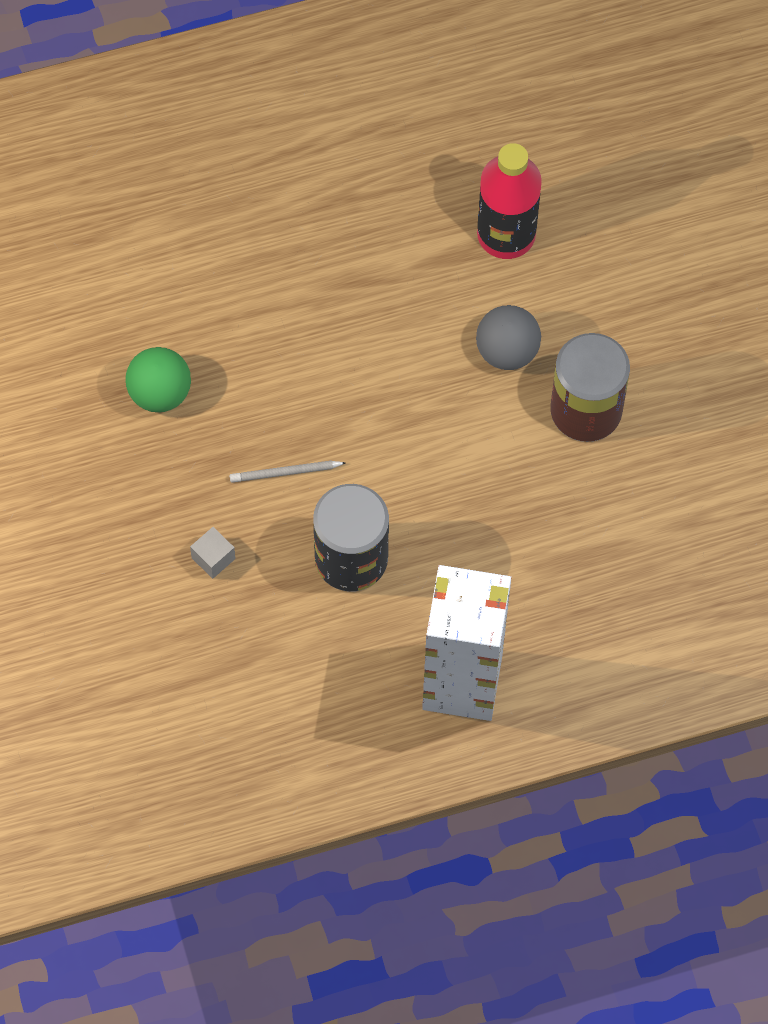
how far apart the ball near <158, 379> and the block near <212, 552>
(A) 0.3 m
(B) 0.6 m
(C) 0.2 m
(C)
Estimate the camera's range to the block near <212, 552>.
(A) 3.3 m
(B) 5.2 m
(A)
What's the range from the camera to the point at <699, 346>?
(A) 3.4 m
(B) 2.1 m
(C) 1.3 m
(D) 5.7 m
(A)
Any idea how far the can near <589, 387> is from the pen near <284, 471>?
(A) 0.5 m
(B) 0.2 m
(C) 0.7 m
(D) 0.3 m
(D)
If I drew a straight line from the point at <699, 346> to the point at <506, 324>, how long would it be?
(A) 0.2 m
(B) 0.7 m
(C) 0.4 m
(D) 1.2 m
(A)
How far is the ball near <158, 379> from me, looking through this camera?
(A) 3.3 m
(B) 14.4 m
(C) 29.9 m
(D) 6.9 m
(A)
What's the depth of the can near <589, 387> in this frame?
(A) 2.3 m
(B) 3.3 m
(B)
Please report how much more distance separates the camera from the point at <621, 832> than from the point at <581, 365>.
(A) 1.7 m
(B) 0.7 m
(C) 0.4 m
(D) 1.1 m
(B)
